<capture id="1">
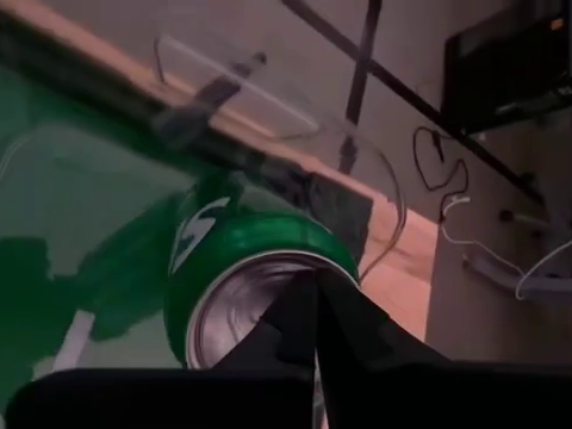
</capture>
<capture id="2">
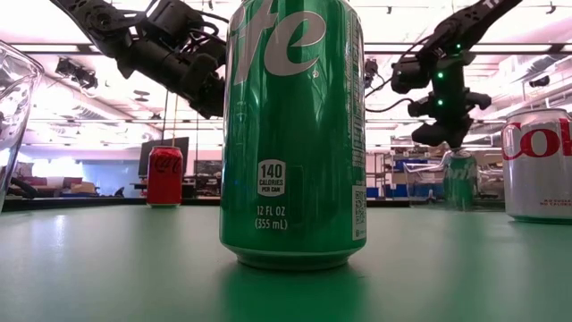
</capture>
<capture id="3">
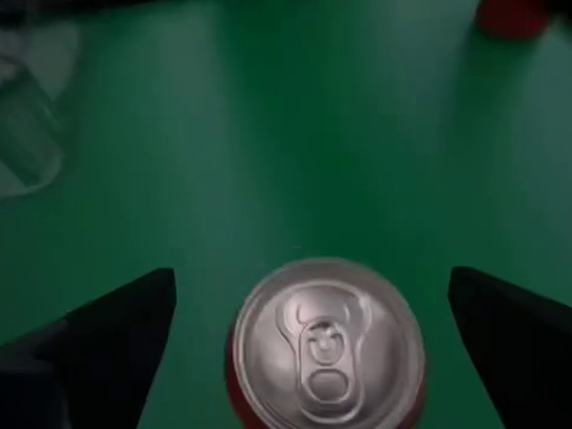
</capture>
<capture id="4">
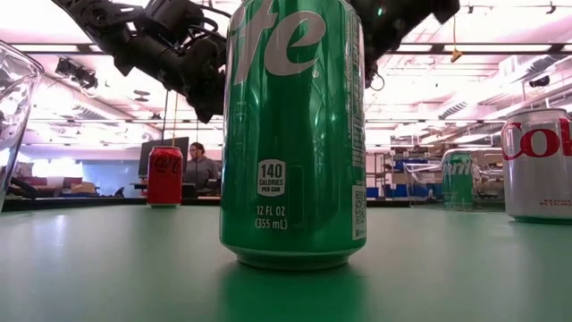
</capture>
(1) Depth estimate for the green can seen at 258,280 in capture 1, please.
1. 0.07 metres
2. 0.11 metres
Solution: 2. 0.11 metres
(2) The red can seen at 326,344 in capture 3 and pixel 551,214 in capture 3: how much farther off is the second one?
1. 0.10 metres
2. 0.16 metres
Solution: 2. 0.16 metres
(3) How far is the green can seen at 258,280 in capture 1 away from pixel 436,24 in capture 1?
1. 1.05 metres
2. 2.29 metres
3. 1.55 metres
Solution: 2. 2.29 metres
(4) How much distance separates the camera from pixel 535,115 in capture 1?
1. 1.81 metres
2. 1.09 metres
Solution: 1. 1.81 metres
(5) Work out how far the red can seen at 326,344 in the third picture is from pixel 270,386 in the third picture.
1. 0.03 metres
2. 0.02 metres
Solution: 2. 0.02 metres
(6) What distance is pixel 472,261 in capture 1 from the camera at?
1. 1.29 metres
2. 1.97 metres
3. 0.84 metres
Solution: 2. 1.97 metres
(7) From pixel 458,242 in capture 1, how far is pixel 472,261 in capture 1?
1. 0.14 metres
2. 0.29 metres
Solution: 1. 0.14 metres
